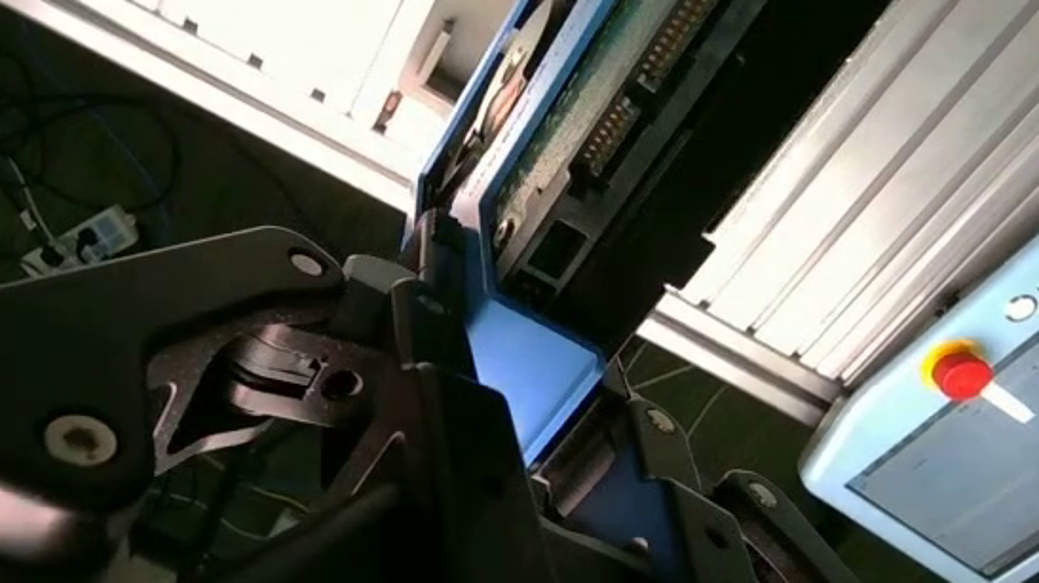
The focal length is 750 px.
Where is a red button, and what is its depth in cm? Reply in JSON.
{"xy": [960, 373], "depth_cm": 45.3}
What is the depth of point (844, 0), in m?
0.10
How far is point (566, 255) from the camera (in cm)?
12.4
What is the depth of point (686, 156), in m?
0.11
